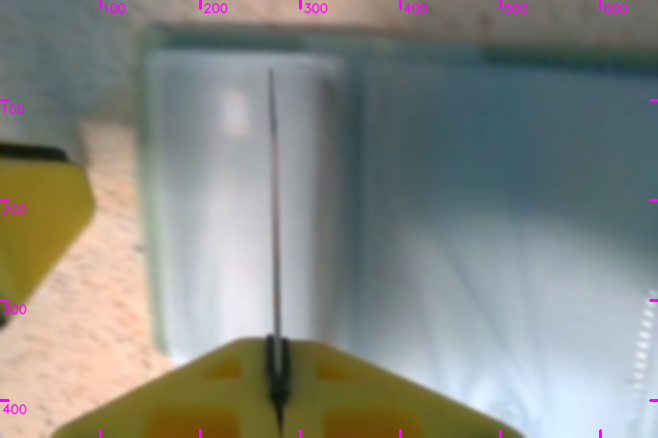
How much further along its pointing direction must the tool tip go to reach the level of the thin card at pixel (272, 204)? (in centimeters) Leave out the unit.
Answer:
6.6
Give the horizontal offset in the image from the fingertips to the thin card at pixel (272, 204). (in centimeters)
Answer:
0.2 to the left
